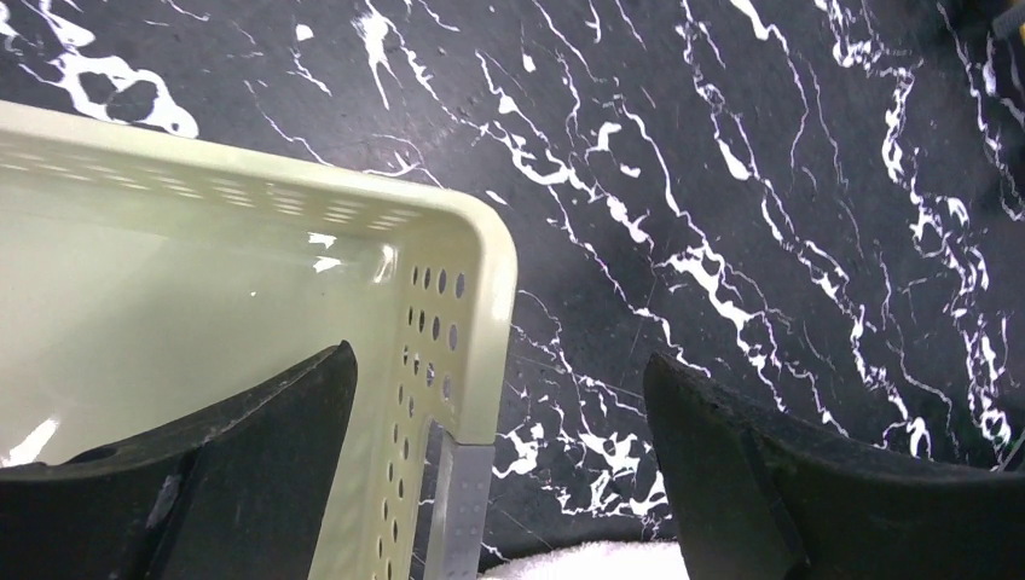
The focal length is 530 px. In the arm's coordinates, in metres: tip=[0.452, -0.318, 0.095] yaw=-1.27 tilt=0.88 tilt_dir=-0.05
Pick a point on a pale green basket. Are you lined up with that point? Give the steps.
Pale green basket: pixel (204, 256)
Where the gripper would land if lowered vertically: (496, 360)
Offset right in the image ≈ -0.082 m
Offset up in the image ≈ 0.030 m
Image right, in the arm's axes = (cos(yaw), sin(yaw)) = (cos(-1.27), sin(-1.27)) = (0.296, -0.955)
Image up, in the arm's axes = (-sin(yaw), cos(yaw)) = (0.955, 0.296)
Move = offset right × image right + offset up × image up = -0.082 × (0.296, -0.955) + 0.030 × (0.955, 0.296) = (0.004, 0.087) m
Goal = tip + move = (0.452, -0.318) + (0.004, 0.087) = (0.456, -0.231) m
Length of the move = √(0.004² + 0.087²) = 0.087 m
Lined up (within 0.02 m)? 0.087 ≥ 0.02, so no
